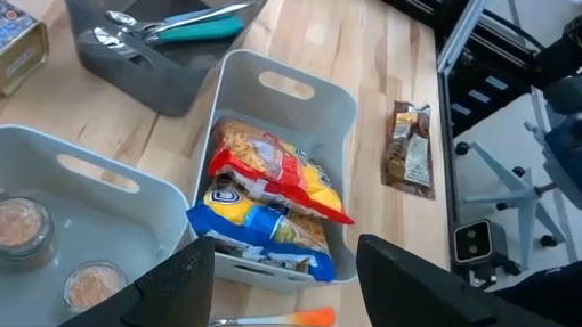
Q1. For the light grey bin located at (131, 199) to come early in a sideways sweep across the picture, which side should the sweep start on, left or right?
A1. left

Q2. Which side of the frame should the arm head for if it wants to touch the light grey bin located at (131, 199): right or left?
A2. left

Q3. If the robot must leave behind whichever item appears nearer the bottom of the photo, which of the red-and-yellow packet located at (280, 171) or the blue-and-yellow packet located at (257, 228) does it take?
A3. the red-and-yellow packet

